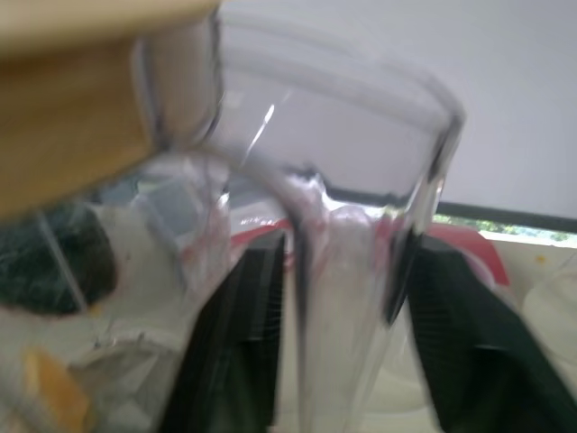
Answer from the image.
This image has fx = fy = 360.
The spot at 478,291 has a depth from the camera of 7.2 cm.
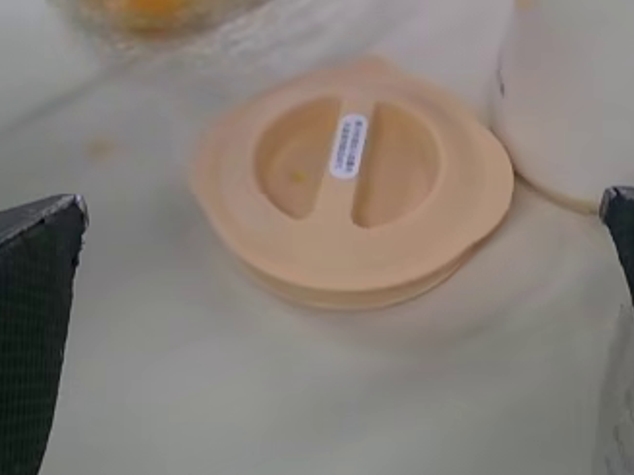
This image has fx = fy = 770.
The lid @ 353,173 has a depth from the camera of 31.4 cm.
